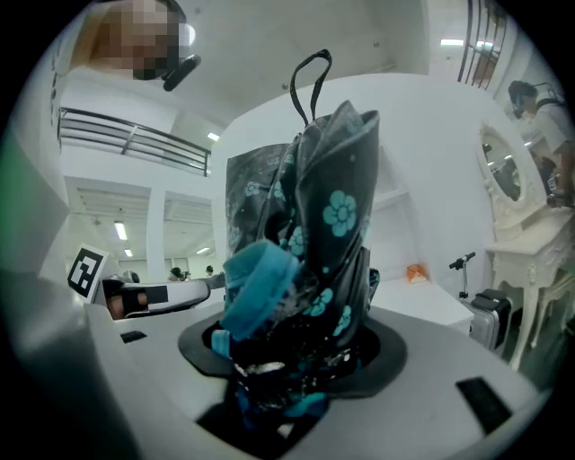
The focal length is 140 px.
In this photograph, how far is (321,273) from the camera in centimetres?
6.2

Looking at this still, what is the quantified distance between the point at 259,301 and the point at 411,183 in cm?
91.8

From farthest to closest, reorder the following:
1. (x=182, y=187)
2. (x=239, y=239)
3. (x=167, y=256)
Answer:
(x=167, y=256) → (x=182, y=187) → (x=239, y=239)

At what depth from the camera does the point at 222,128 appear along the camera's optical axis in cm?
247.5

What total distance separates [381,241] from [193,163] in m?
3.30

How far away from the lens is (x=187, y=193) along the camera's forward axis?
183.0 centimetres

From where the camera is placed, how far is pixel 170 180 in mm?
1640

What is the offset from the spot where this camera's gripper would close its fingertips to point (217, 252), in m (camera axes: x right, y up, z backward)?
(-1.176, -0.279, -1.892)

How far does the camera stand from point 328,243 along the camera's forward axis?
0.06m

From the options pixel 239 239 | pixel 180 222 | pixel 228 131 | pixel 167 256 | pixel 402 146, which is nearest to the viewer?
pixel 239 239

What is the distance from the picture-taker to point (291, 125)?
1.24 meters

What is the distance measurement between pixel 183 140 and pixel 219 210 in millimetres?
2022

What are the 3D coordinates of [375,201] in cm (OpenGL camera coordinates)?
(48.8, 17.2, -70.1)

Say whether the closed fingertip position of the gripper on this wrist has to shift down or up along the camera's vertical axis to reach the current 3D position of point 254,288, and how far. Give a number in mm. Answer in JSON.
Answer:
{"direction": "up", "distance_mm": 27}

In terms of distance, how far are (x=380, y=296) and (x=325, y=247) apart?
0.82 meters

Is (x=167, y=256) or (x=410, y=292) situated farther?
(x=167, y=256)

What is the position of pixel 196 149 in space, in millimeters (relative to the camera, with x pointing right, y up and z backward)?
(-2086, 1790, -2332)

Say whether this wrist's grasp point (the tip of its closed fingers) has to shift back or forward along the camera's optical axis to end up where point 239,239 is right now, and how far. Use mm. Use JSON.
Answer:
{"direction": "back", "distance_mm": 29}

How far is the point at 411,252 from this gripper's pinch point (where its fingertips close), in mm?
1074

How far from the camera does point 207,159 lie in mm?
2491

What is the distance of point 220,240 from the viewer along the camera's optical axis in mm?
1941

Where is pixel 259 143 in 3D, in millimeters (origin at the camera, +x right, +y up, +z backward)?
(-410, 1111, -1506)

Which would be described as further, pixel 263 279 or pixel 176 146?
pixel 176 146

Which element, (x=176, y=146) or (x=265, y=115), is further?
(x=176, y=146)

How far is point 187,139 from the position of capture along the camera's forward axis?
233.4 cm

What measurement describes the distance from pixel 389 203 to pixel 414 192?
213mm

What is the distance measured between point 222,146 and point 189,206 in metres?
1.32
